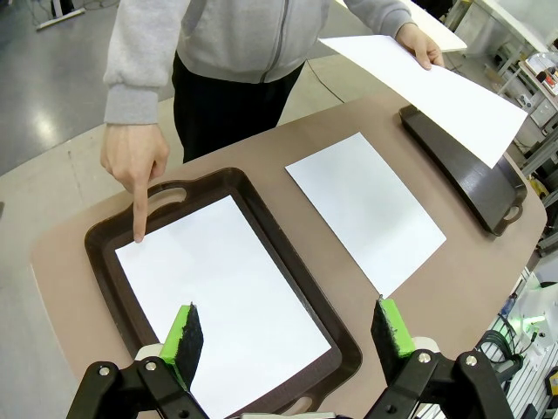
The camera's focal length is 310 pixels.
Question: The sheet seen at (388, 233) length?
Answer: Roughly 29.4 centimeters

